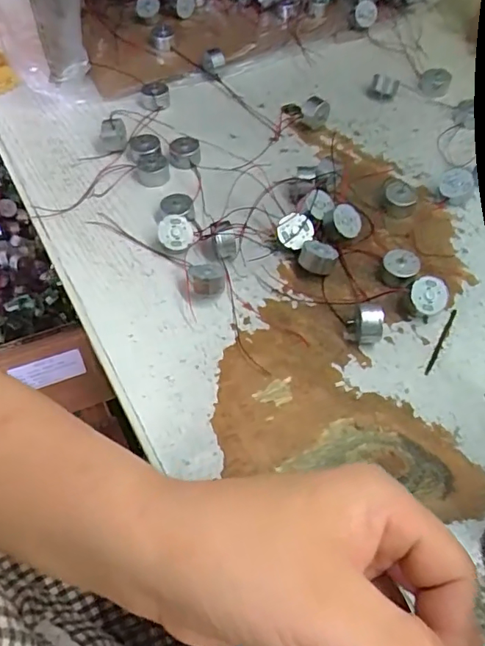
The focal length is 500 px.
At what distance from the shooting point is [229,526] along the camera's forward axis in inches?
6.25

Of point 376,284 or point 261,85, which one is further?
point 261,85

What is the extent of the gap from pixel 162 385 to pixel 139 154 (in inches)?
7.76

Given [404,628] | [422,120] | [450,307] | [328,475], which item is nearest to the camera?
[404,628]

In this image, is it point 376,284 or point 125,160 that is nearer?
point 376,284

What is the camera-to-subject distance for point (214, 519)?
0.530 ft

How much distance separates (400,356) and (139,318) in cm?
16.1

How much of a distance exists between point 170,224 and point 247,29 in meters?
0.272

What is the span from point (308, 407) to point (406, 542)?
12.2 cm

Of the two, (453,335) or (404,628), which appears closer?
(404,628)

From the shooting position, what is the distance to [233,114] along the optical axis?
1.449ft

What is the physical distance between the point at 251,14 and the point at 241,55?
0.201 ft

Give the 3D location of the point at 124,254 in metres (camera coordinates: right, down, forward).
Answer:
(-0.081, -0.047, 0.349)

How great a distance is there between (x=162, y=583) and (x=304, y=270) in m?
0.221

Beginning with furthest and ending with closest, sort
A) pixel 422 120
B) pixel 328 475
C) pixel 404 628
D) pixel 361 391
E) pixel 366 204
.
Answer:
pixel 422 120 → pixel 366 204 → pixel 361 391 → pixel 328 475 → pixel 404 628

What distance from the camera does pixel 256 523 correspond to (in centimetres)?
15.9

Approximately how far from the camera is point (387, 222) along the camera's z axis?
1.184 feet

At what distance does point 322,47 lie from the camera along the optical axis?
0.491 m

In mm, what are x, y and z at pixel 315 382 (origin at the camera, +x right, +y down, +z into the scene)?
(42, 34, 292)

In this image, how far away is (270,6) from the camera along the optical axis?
510mm

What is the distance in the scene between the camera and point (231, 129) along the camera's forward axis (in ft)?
1.406

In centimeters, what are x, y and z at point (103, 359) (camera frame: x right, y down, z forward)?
(-8.3, 2.2, 30.2)

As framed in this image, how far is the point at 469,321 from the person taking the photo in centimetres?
31.4
